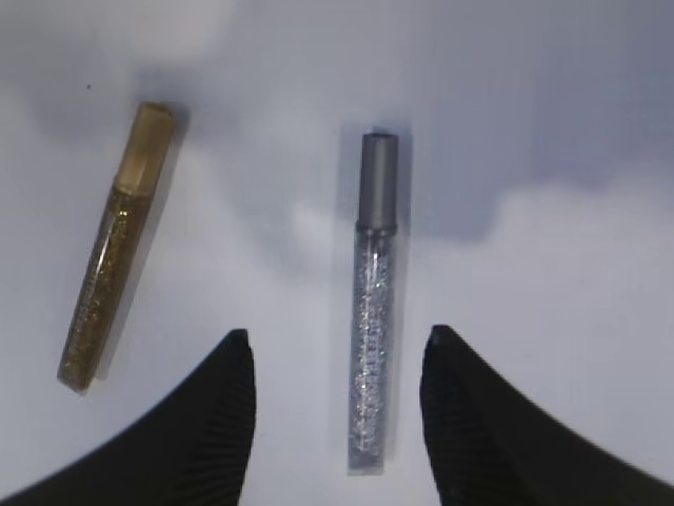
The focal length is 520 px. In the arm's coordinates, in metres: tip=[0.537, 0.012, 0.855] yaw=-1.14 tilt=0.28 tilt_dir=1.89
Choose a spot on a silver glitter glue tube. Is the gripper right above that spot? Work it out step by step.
Silver glitter glue tube: at (372, 306)
Spot straight below the gripper: (374, 251)
Error right in the picture ~ 0.000 m
Error up in the picture ~ -0.019 m
Picture right, in the arm's axes = (cos(yaw), sin(yaw)) = (cos(-1.14), sin(-1.14)) = (0.418, -0.909)
Picture up, in the arm's axes = (-sin(yaw), cos(yaw)) = (0.909, 0.418)
Move = error right * picture right + error up * picture up = 0.000 * (0.418, -0.909) + (-0.019) * (0.909, 0.418) = (-0.017, -0.008) m
New position = tip + move = (0.537, 0.012) + (-0.017, -0.008) = (0.520, 0.004) m
Length of the move = sqrt((-0.017)**2 + (-0.008)**2) = 0.019 m
Lined up (within 0.02 m)? 0.019 < 0.02, so yes
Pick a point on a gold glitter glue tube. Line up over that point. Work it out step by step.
Gold glitter glue tube: at (110, 269)
Spot straight below the gripper: (374, 251)
Error right in the picture ~ -0.101 m
Error up in the picture ~ -0.019 m
Picture right, in the arm's axes = (cos(yaw), sin(yaw)) = (cos(-1.14), sin(-1.14)) = (0.418, -0.909)
Picture up, in the arm's axes = (-sin(yaw), cos(yaw)) = (0.909, 0.418)
Move = error right * picture right + error up * picture up = -0.101 * (0.418, -0.909) + (-0.019) * (0.909, 0.418) = (-0.059, 0.084) m
New position = tip + move = (0.537, 0.012) + (-0.059, 0.084) = (0.478, 0.096) m
Length of the move = sqrt((-0.059)**2 + 0.084**2) = 0.103 m
Lined up before moving (within 0.02 m)? 0.103 >= 0.02, so no
